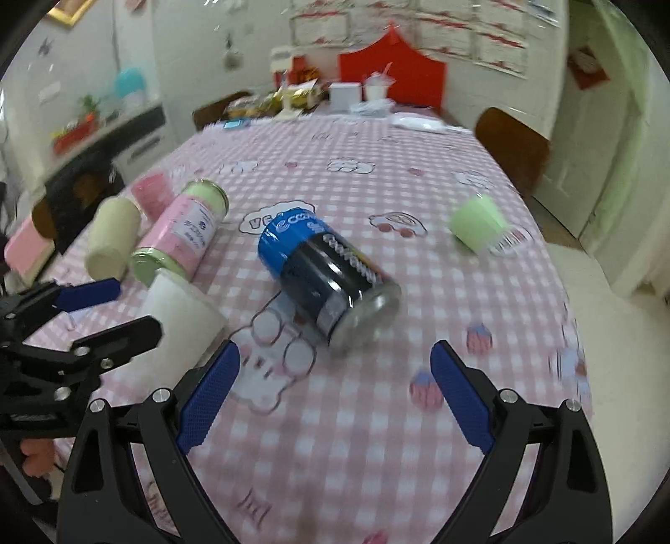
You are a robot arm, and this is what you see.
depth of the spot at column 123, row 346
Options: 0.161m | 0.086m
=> 0.086m
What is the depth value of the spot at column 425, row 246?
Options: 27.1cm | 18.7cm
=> 27.1cm
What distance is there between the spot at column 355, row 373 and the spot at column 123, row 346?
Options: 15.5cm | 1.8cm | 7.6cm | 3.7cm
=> 15.5cm
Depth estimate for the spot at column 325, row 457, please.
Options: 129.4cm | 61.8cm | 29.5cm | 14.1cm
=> 14.1cm
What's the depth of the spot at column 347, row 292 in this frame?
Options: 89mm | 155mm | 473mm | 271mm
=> 155mm
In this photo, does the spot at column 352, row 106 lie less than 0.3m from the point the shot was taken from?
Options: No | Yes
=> No
